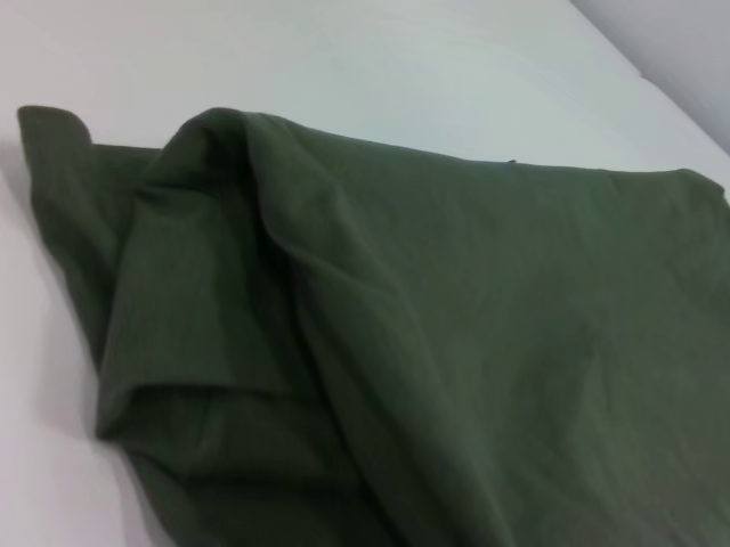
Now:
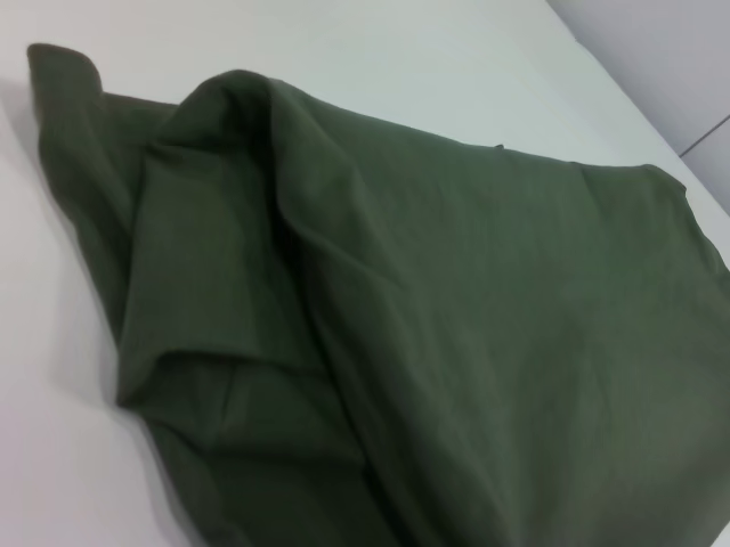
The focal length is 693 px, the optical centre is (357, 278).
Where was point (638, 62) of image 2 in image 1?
[707, 90]
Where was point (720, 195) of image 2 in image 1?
out of view
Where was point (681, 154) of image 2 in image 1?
out of view
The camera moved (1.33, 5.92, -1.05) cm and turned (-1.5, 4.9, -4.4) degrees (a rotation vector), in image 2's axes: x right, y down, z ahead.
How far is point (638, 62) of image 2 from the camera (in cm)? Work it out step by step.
In image 1: (707, 90)
Lens distortion: small
Without the rotation = (707, 90) rotated by (1.5, -4.9, 4.4) degrees = (651, 103)
Shift in y = 103 - 62 = 41 px
Pixels from centre = 103 - 278 = -175 px
Depth = (focal length × move down - pixels from centre × move ahead) / shift = (693 × 5.92 - (-175) × (-1.05)) / 41 = (4102.56 - 183.75) / 41 = 3918.81 / 41 = 95.6 cm
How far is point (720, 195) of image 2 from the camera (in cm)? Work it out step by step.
In image 1: out of view, so can't triangulate
Depth ≈ 92.5 cm
